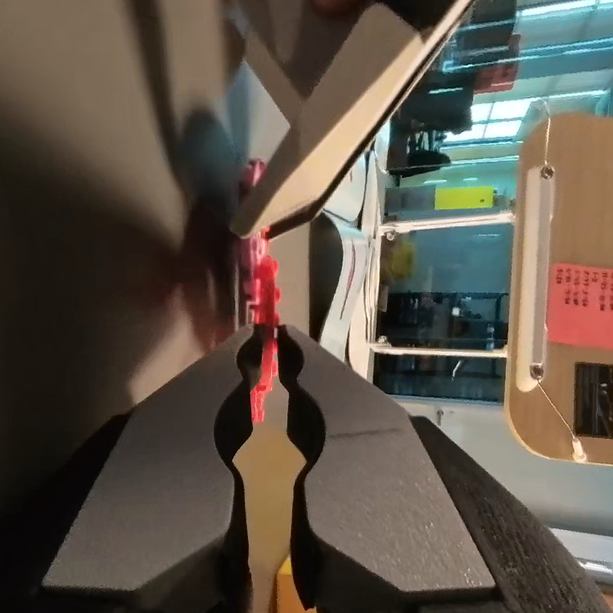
line length pixel <429, 91> to pixel <251, 610> (centimetres): 435.2
range to pixel <2, 410> (centimetres): 7.6
depth reading for pixel <535, 566> (centimetres): 6.5
sensor-to-pixel <251, 610> distance (centimetres): 19.9
measured depth of pixel <429, 91> (centimetres): 404.8
camera-nearest of pixel <453, 418> and pixel <251, 570>: pixel <251, 570>
direct distance pixel <130, 540>–pixel <2, 410> (centimetres): 3.4
